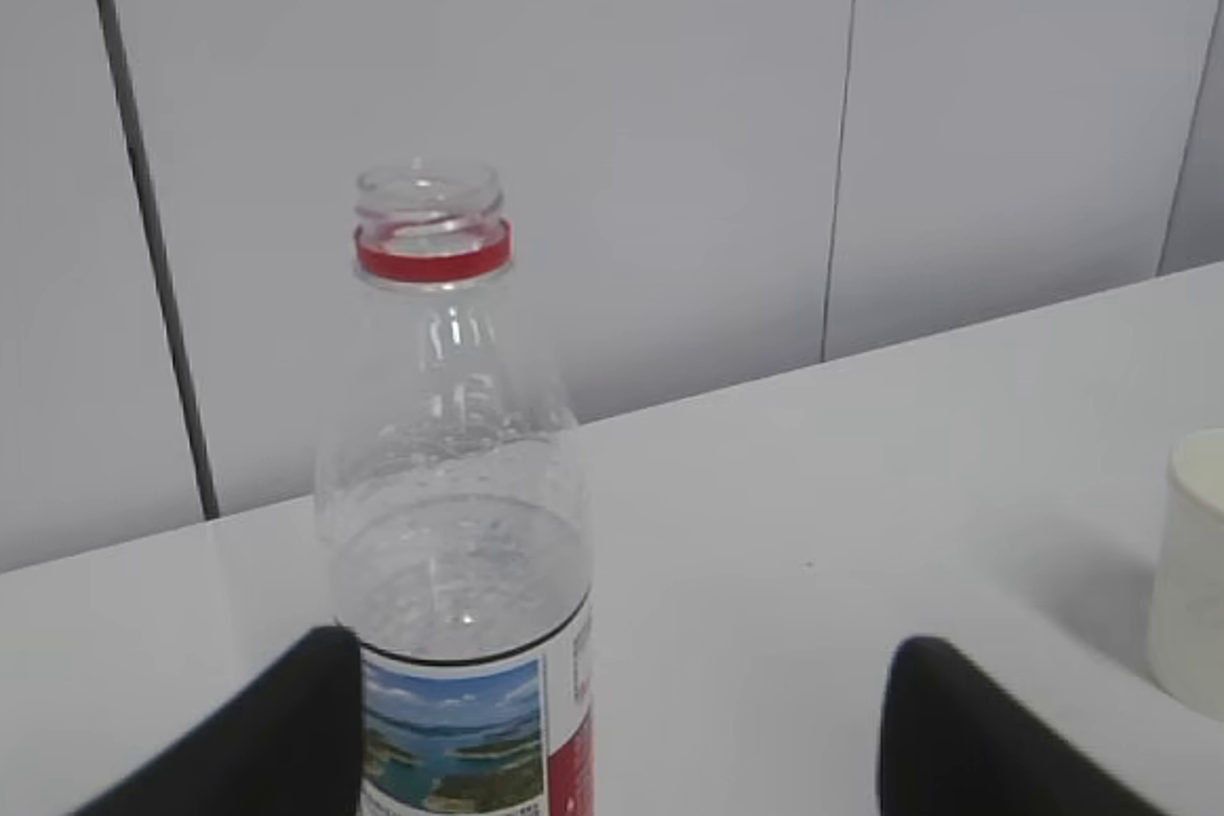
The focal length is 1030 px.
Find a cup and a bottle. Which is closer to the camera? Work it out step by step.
Cup: pixel (1222, 576), depth ≈ 35.6 cm
Bottle: pixel (453, 631), depth ≈ 22.2 cm
Depths: 22.2 < 35.6
Closer to the camera: bottle
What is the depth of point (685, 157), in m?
0.57
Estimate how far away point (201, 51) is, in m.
0.43
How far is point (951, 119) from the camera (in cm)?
66.3
